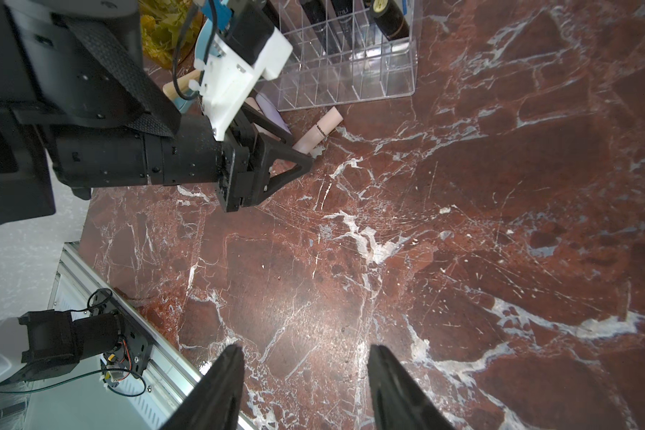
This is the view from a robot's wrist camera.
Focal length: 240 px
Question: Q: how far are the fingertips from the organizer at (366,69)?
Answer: roughly 293mm

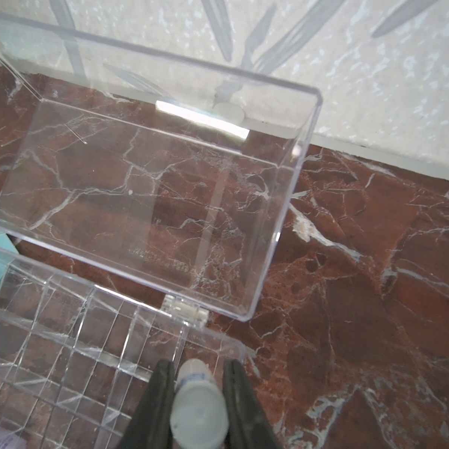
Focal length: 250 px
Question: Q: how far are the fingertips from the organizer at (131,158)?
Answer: roughly 227mm

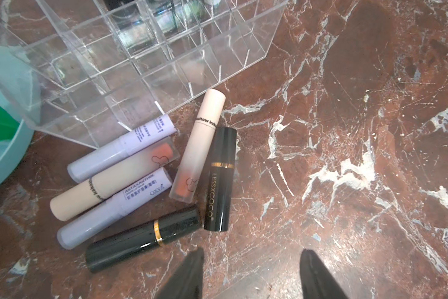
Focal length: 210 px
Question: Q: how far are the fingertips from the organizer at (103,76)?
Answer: roughly 189mm

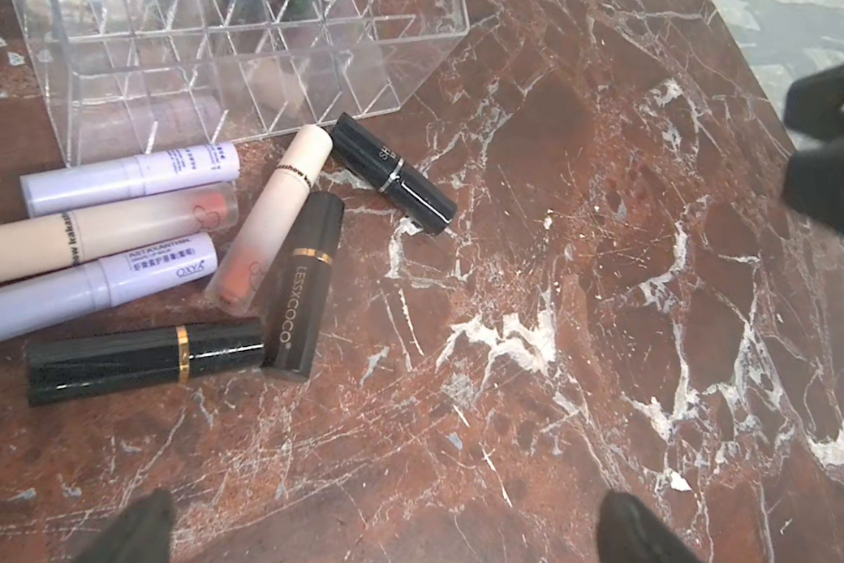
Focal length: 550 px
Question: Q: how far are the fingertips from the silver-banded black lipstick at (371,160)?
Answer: roughly 196mm

